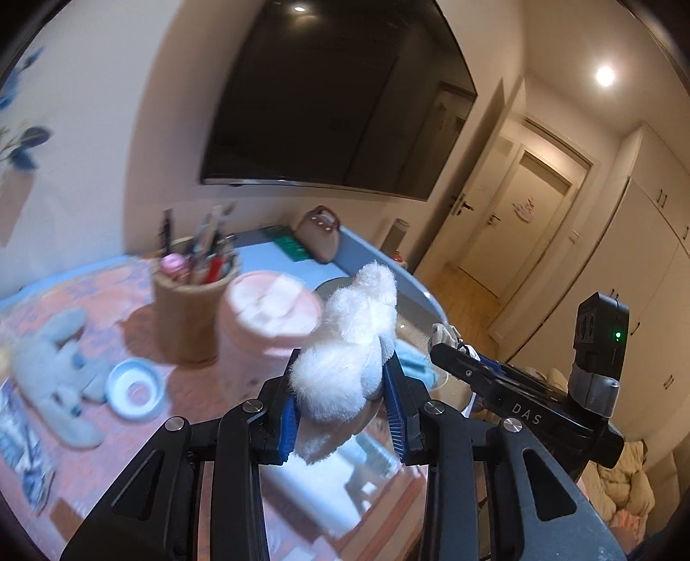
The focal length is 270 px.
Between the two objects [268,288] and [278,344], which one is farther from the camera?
[268,288]

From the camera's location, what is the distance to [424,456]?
64mm

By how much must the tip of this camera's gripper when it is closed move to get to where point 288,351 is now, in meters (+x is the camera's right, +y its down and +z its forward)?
(-0.038, 0.010, 0.051)

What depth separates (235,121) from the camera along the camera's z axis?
0.918 ft

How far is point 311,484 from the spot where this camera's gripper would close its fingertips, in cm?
13.5

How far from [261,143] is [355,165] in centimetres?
25.8

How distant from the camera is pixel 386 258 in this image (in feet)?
1.842

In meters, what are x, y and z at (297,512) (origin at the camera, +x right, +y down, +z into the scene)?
(-0.043, 0.215, 0.184)

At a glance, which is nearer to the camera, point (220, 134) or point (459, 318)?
point (220, 134)

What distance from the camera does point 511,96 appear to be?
118.6 centimetres

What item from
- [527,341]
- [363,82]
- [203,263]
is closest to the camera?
[203,263]

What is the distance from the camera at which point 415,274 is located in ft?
6.481

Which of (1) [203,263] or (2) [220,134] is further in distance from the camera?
(2) [220,134]

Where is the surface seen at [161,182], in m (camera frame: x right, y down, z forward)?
(-0.294, -0.172, 0.336)

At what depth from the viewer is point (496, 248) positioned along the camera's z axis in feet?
11.150

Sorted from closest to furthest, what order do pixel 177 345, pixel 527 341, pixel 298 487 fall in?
pixel 298 487 < pixel 177 345 < pixel 527 341

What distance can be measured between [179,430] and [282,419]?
34 millimetres

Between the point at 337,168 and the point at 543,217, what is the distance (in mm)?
3803

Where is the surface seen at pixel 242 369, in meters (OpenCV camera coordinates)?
(-0.078, 0.063, 0.191)

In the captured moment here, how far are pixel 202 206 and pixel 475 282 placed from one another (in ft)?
13.181

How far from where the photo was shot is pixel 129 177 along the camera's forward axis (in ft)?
0.919

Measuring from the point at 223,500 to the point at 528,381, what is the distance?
0.241 meters

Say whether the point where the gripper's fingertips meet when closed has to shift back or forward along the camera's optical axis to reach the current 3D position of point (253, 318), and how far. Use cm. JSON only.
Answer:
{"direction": "forward", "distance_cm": 3.7}

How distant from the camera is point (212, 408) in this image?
9.34 inches

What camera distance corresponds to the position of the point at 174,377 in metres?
0.242

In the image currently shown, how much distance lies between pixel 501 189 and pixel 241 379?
4.002 metres

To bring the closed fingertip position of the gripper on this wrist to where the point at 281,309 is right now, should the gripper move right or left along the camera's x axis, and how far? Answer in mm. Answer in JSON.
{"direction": "left", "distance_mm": 46}
